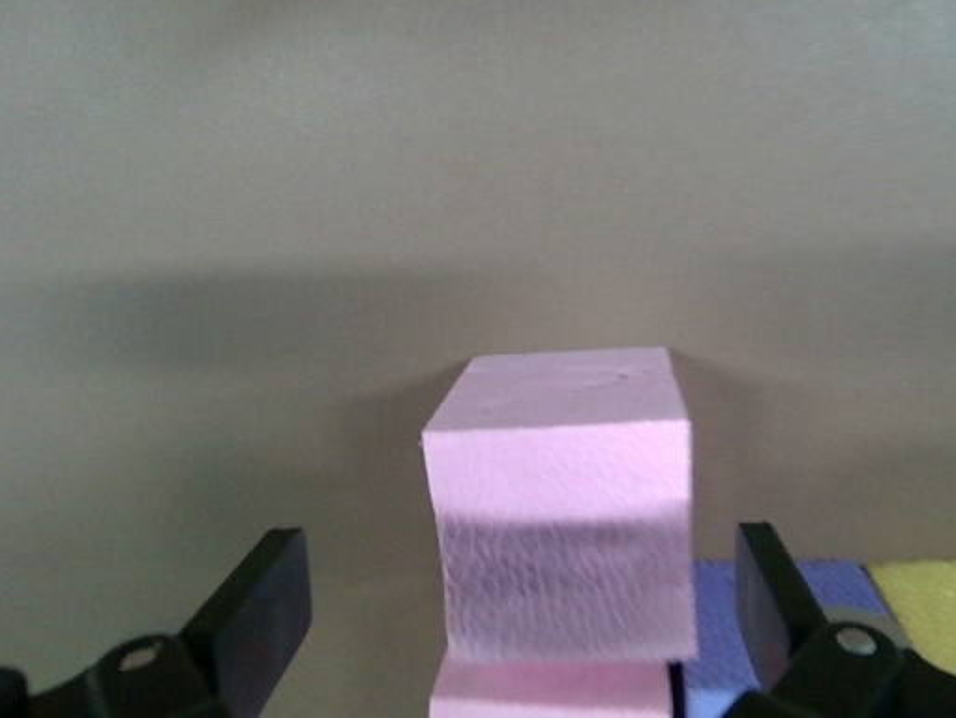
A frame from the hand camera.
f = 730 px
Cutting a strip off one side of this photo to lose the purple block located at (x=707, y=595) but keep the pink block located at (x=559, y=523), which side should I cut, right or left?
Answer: right
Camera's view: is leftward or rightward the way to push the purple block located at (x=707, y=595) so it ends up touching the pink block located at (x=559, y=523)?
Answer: leftward
